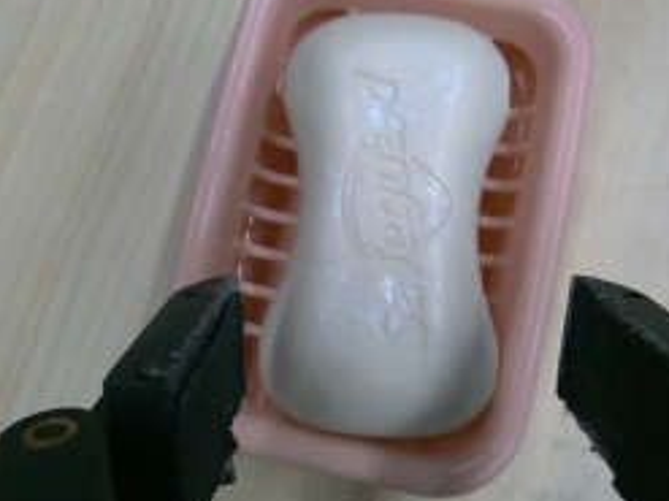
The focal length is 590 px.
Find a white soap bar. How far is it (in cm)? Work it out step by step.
Pixel: (377, 337)
Edge pixels: (375, 435), (393, 15)
Span in the image = √((393 − 375)² + (435 − 15)²) = 420 px
Physical span ≈ 8.9 cm
Distance = focal length × physical span ÷ span in the image = 590 × 8.9 ÷ 420 = 12.5 cm
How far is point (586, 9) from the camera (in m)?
0.172
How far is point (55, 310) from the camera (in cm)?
16.7
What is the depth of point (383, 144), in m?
0.119
